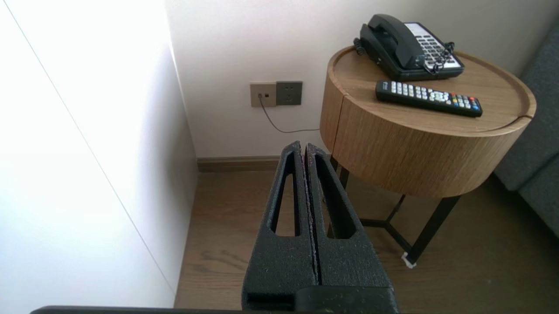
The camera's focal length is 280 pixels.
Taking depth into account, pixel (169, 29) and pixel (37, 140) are twenty-two inches apart.
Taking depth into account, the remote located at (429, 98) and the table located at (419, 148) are four inches apart.
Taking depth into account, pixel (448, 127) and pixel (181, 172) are twenty-eight inches apart.
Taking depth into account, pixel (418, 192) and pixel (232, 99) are twenty-five inches apart.
